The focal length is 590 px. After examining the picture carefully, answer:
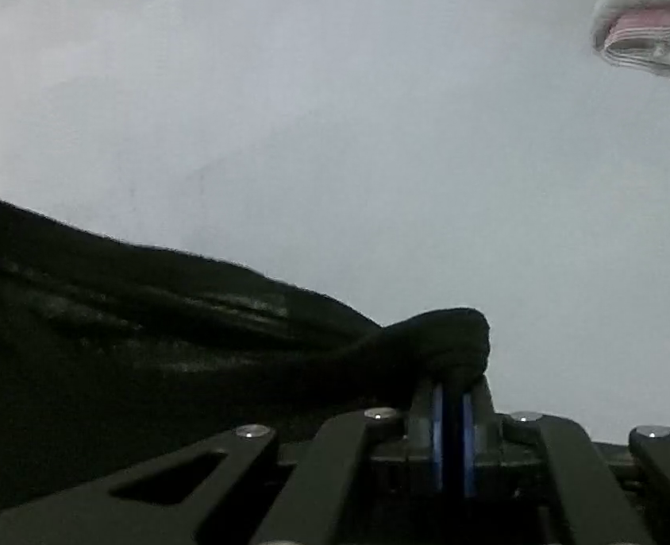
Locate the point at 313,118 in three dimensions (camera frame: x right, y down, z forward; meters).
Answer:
(-0.019, -0.120, 0.457)

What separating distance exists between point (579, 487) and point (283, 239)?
272mm

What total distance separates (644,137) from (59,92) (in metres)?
0.572

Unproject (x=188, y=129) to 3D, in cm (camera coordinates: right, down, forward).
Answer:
(-12.0, -11.1, 45.6)

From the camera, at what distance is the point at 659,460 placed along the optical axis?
7.3cm

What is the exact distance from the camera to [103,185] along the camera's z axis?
0.395 m

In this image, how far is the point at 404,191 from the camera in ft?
1.193

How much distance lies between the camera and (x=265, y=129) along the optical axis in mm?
449

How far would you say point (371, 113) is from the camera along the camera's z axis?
18.22 inches

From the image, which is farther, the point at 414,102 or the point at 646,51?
the point at 646,51

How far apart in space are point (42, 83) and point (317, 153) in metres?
0.399

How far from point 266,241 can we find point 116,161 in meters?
0.171

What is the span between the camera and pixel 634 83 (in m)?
0.514

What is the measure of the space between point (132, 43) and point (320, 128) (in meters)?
0.393

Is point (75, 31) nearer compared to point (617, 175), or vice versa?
point (617, 175)

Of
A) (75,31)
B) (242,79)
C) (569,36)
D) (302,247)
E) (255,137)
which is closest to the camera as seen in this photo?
(302,247)

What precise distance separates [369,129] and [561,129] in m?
0.152

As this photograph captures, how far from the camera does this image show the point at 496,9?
0.751 metres

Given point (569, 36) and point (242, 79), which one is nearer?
point (242, 79)

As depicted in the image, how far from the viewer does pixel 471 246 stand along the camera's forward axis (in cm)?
31.4

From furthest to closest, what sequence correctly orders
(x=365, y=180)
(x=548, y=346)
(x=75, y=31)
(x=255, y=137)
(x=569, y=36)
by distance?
(x=75, y=31), (x=569, y=36), (x=255, y=137), (x=365, y=180), (x=548, y=346)

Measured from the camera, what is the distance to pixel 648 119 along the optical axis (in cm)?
44.4

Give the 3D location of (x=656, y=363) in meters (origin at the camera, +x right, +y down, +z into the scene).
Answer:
(0.142, 0.043, 0.234)
